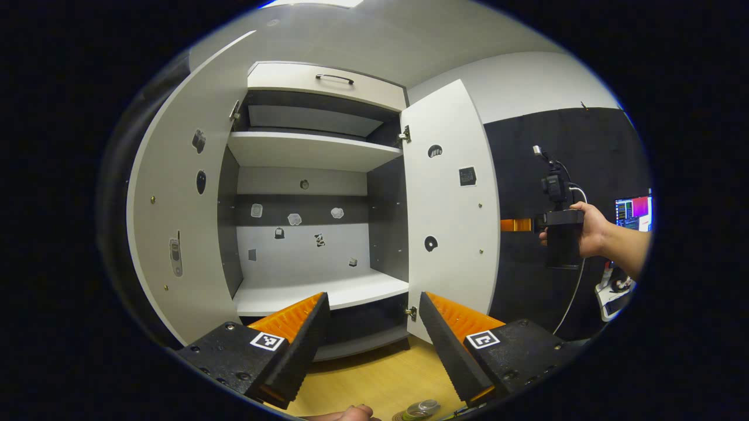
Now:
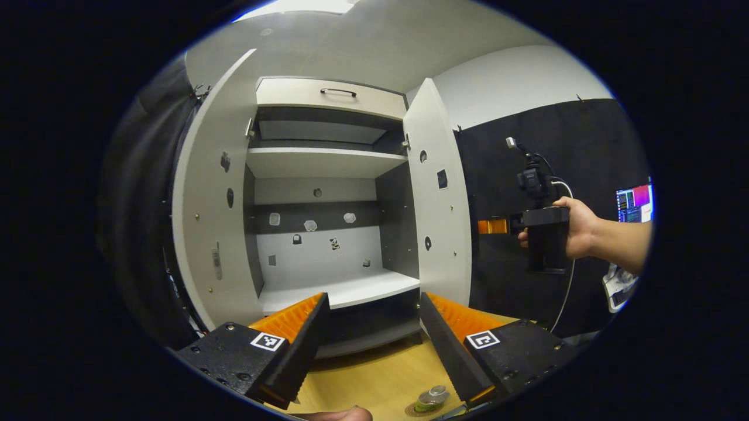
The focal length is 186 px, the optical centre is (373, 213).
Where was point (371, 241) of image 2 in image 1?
[359, 239]
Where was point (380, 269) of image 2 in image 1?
[367, 269]
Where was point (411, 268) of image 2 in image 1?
[401, 270]
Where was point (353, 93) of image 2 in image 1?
[350, 81]
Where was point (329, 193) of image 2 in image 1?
[316, 186]
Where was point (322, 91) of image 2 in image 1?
[317, 77]
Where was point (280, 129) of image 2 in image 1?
[270, 115]
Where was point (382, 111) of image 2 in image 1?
[381, 101]
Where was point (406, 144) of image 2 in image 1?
[403, 136]
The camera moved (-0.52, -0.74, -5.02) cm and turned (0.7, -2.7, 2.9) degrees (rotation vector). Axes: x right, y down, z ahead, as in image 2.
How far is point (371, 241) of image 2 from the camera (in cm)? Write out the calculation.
Same point in image 1: (359, 239)
Lens distortion: small
With the camera's turn undone = (359, 239) rotated by (-0.7, 2.7, -2.9) degrees = (369, 242)
Disparity in x = 369 − 371 = -2 px, too small to triangulate
Estimated depth ≈ 75.7 cm
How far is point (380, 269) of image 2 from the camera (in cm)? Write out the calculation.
Same point in image 1: (367, 269)
Lens distortion: too large to triangulate
Estimated depth ≈ 74.1 cm
